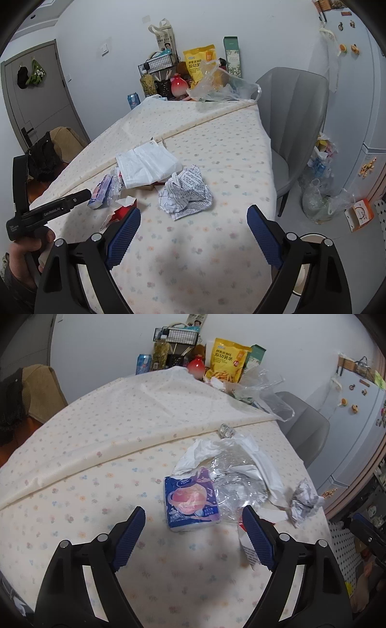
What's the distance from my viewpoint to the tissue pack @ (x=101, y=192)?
0.245 metres.
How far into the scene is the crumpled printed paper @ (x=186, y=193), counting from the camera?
0.180 metres.
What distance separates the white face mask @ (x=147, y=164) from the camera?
0.255 metres.
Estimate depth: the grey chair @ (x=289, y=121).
0.586 metres.
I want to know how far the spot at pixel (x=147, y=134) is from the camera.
0.463 metres.
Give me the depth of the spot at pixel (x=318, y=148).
0.815 metres.
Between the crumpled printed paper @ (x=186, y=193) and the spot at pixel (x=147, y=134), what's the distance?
0.343 metres.
